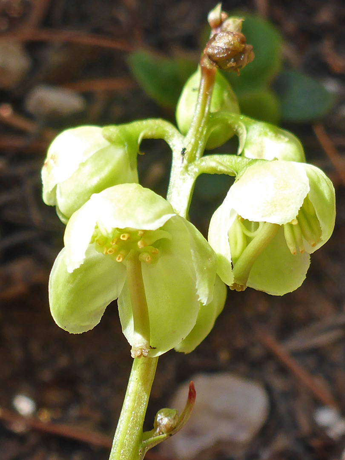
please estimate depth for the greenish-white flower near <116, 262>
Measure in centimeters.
6.1
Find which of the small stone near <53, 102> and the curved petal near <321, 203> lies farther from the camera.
small stone
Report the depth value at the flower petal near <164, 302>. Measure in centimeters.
5.9
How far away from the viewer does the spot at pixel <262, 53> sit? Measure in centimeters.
11.0
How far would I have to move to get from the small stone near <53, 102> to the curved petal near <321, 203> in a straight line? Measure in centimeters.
6.4
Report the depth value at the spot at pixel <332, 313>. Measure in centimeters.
11.4
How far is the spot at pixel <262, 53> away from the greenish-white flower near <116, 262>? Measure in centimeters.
5.8
